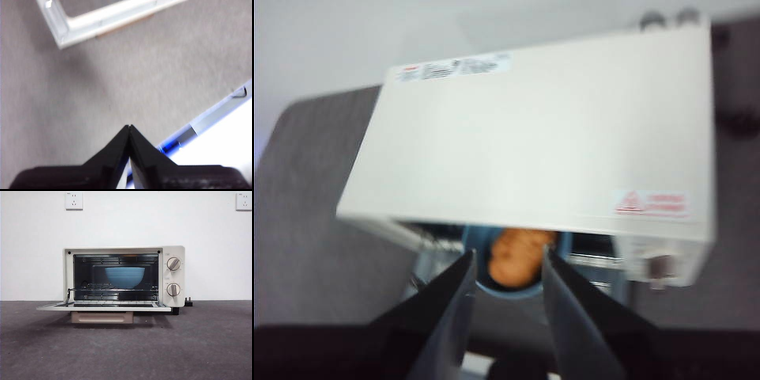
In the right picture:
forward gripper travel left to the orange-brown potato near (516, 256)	188 millimeters
